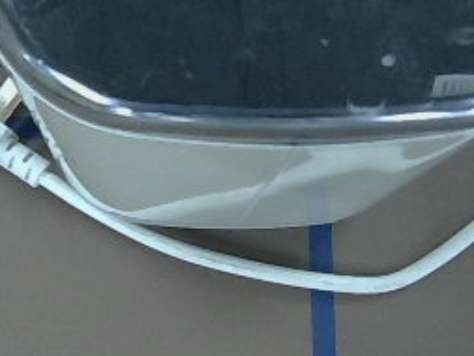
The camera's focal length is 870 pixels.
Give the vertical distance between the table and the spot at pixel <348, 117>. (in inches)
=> About 7 inches.
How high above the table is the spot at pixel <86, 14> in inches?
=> About 7 inches.
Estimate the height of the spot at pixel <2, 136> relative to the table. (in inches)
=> About 1 inch.
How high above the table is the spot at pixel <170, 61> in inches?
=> About 7 inches.
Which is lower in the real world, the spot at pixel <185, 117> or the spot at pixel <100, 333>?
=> The spot at pixel <100, 333>.
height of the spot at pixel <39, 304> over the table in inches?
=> About 0 inches.
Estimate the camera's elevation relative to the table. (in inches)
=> About 15 inches.
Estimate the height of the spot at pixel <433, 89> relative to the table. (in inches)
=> About 7 inches.
